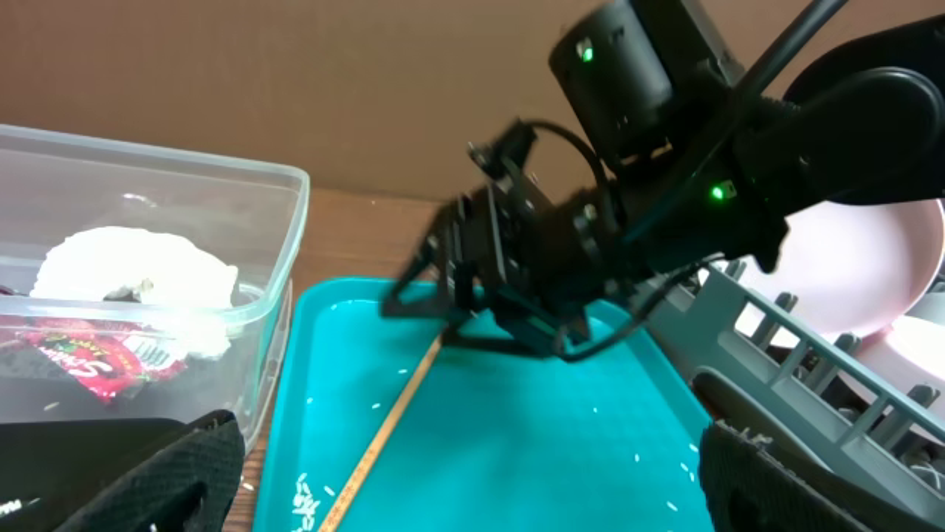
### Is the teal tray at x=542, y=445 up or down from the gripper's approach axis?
Down

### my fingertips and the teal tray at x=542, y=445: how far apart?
Approximately 9.4 inches

